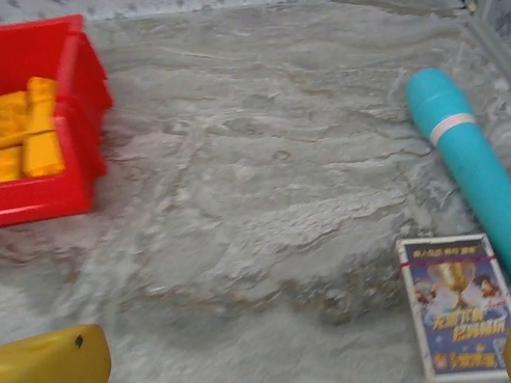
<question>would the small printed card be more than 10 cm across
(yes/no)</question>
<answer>No</answer>
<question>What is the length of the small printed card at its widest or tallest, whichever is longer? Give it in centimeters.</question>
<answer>I'd guess 8.7 cm.</answer>
